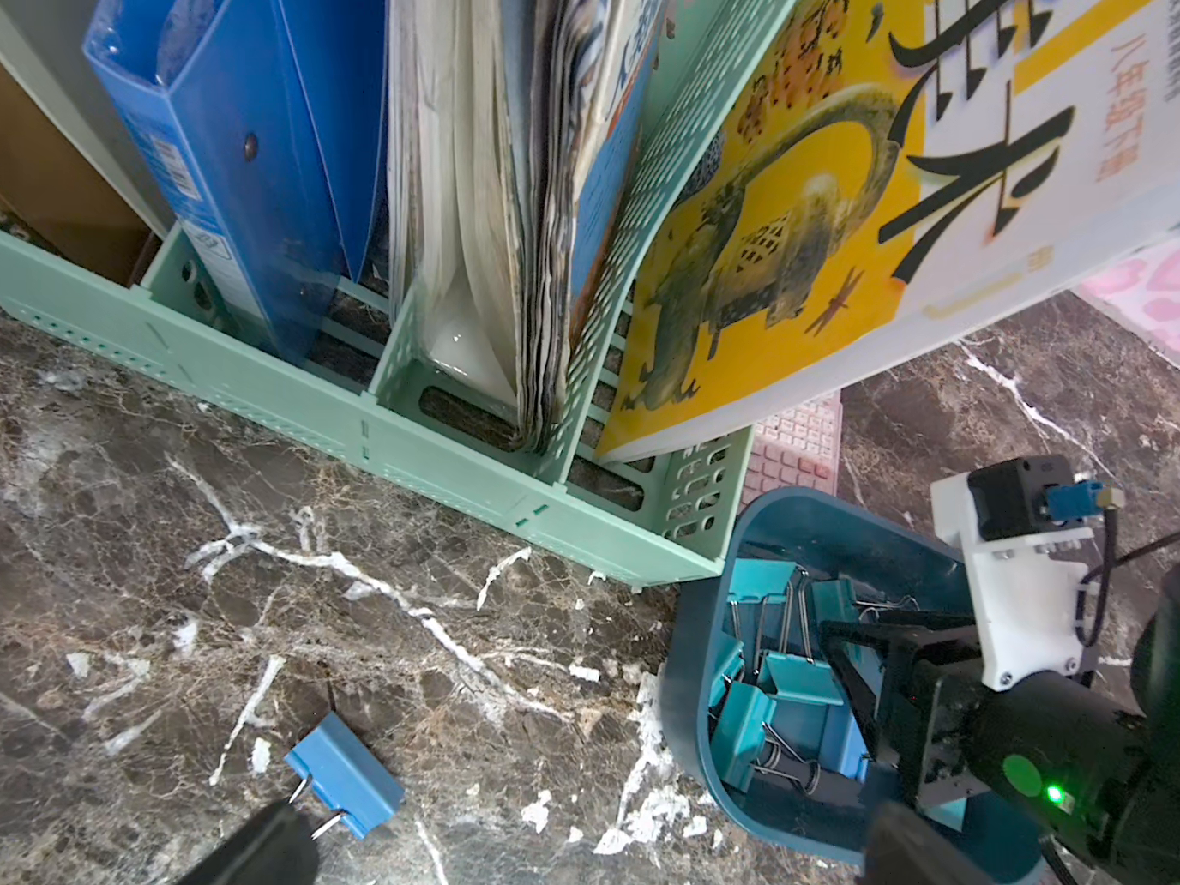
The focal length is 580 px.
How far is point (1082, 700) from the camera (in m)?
0.227
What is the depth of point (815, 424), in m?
0.384
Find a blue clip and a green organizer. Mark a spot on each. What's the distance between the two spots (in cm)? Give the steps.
Blue clip: pixel (353, 784), depth ≈ 25.6 cm
Green organizer: pixel (525, 491), depth ≈ 24.2 cm
Difference in the image plane ≈ 14.4 cm
Depth difference = 25.6 - 24.2 = 1.4 cm
Total distance = √(difference in the image plane² + depth difference²) = √(14.4² + 1.4²) = 14.5 cm
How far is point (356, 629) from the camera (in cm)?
28.5
